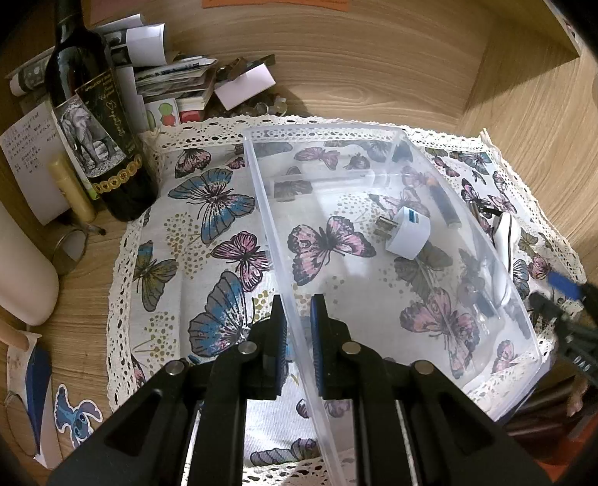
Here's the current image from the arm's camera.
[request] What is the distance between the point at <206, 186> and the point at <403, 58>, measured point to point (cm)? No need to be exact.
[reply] 38cm
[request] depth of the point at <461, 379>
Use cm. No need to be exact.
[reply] 14cm
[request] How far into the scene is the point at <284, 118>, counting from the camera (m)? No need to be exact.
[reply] 0.26m
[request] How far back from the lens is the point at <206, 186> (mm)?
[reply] 237mm
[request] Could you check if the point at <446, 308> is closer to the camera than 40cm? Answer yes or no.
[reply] Yes
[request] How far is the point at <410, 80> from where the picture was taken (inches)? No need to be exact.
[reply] 13in
